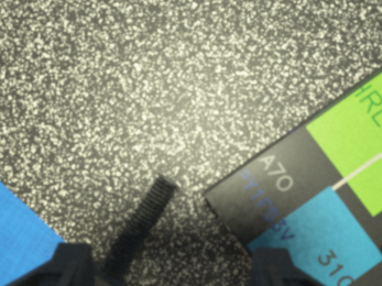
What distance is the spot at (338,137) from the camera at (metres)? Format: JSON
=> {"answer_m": 0.160}
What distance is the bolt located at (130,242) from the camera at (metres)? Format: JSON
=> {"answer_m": 0.172}
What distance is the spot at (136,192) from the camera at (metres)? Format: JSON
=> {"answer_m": 0.187}
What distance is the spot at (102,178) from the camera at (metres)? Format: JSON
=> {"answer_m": 0.187}
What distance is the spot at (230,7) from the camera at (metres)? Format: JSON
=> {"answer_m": 0.191}
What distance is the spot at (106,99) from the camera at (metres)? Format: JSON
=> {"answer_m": 0.189}
